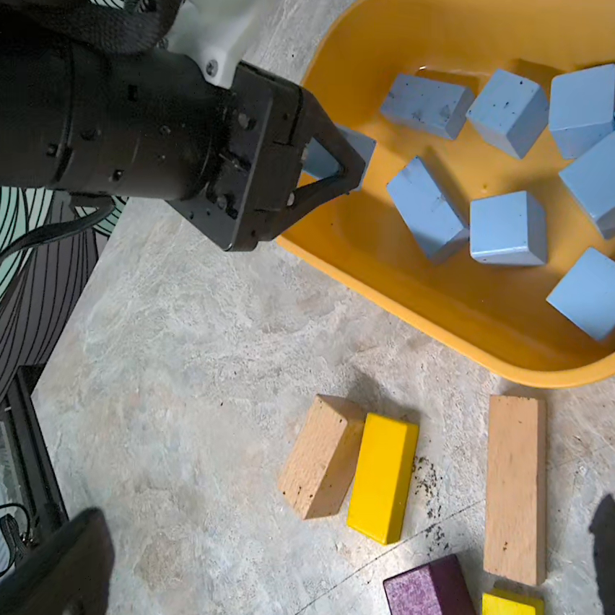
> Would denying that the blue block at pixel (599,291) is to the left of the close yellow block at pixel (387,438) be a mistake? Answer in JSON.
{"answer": "no"}
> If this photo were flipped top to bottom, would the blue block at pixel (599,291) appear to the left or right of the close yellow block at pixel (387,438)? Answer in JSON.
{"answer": "right"}
